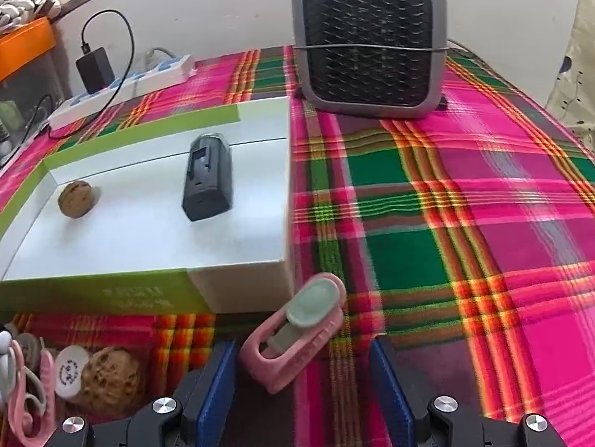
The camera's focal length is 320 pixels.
Would the pink-and-green plaid cloth near (478, 238) appear on the left or right if this photo were shown mirrored?
left
Working up from the photo's lower edge, would the pink clip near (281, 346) be met sooner than the grey heater?
yes
Claim one: the pink clip sits left of the grey heater. Claim two: the pink clip sits right of the grey heater. Which claim is true, the first claim or the second claim?
the first claim
Cutting a taut straight cable from the camera to each object, which object, the pink clip or the grey heater, gets the longer cable?
the grey heater
If the pink clip were spun around to face directly away from the grey heater, which side of the picture would it be facing, left or right?
left
If the rule is 'grab the grey heater unless it is closer to the camera than the pink clip', should the grey heater be grabbed?
yes
